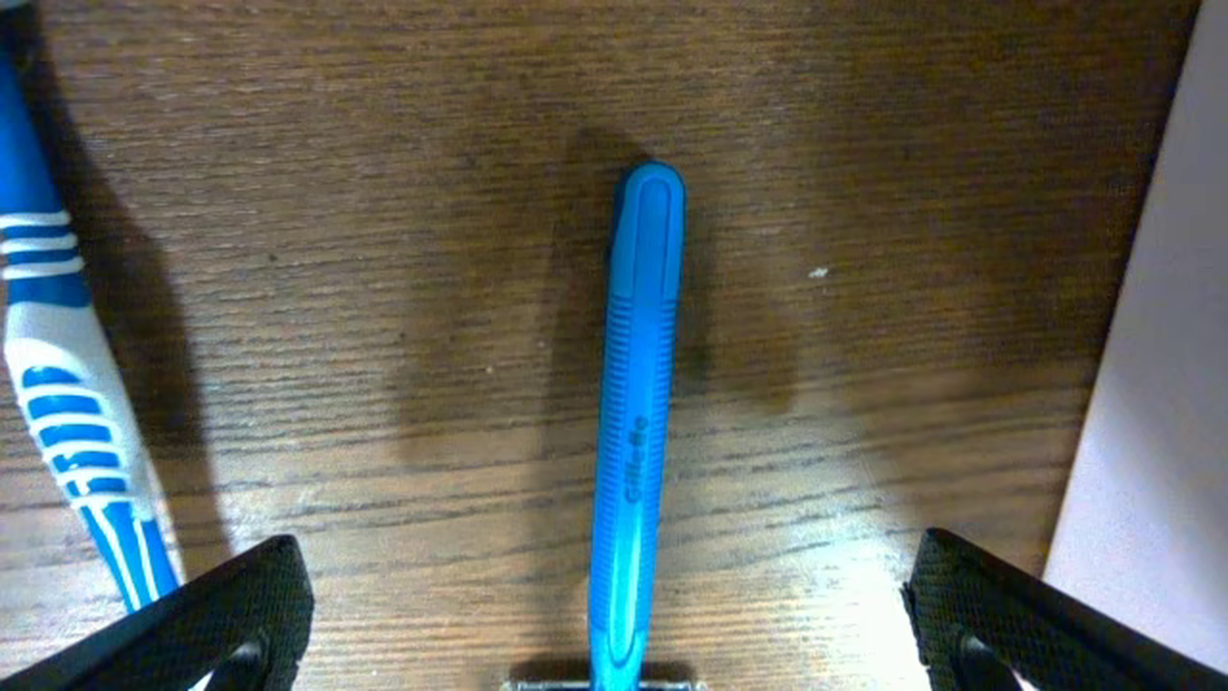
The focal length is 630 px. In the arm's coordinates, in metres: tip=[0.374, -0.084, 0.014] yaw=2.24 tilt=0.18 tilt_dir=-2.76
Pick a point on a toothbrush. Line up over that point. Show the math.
Toothbrush: pixel (70, 384)
Going straight down, the gripper lands at: (608, 531)
Offset right in the image: about -0.080 m
Offset up in the image: about 0.028 m
Image right, in the arm's axes = (cos(yaw), sin(yaw)) = (cos(2.24), sin(2.24)) = (-0.620, 0.784)
Image up, in the arm's axes = (-sin(yaw), cos(yaw)) = (-0.784, -0.620)
Move = offset right * image right + offset up * image up = -0.080 * (-0.620, 0.784) + 0.028 * (-0.784, -0.620) = (0.028, -0.080) m
New position = tip + move = (0.374, -0.084) + (0.028, -0.080) = (0.402, -0.164) m
Distance to move = sqrt(0.028^2 + (-0.080)^2) = 0.085 m
Lined up already (within 0.02 m)? 0.085 >= 0.02, so no
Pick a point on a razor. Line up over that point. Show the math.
Razor: pixel (643, 423)
Going straight down, the gripper lands at: (608, 531)
Offset right in the image: about 0.006 m
Offset up in the image: about 0.020 m
Image right, in the arm's axes = (cos(yaw), sin(yaw)) = (cos(2.24), sin(2.24)) = (-0.620, 0.784)
Image up, in the arm's axes = (-sin(yaw), cos(yaw)) = (-0.784, -0.620)
Move = offset right * image right + offset up * image up = 0.006 * (-0.620, 0.784) + 0.020 * (-0.784, -0.620) = (-0.019, -0.008) m
New position = tip + move = (0.374, -0.084) + (-0.019, -0.008) = (0.355, -0.092) m
Distance to move = sqrt((-0.019)^2 + (-0.008)^2) = 0.021 m
Lined up already (within 0.02 m)? 0.021 >= 0.02, so no
